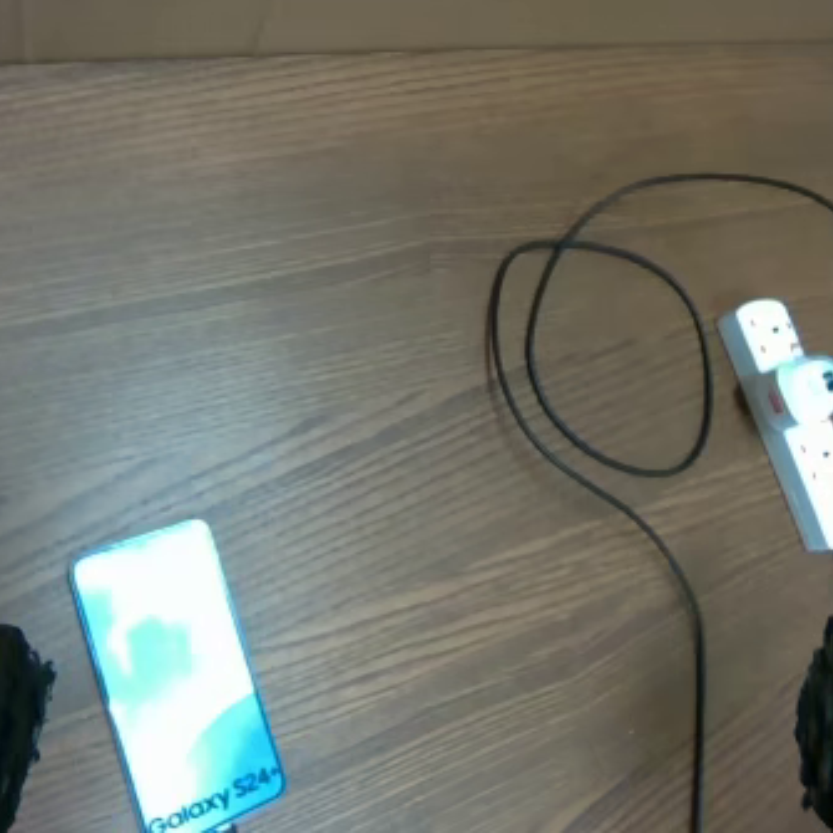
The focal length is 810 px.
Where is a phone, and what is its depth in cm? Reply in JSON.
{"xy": [162, 630], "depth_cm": 43.9}
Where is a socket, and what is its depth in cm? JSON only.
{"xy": [824, 498], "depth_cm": 64.8}
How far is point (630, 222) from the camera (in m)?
0.673
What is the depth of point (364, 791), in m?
0.469
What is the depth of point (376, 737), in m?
0.480
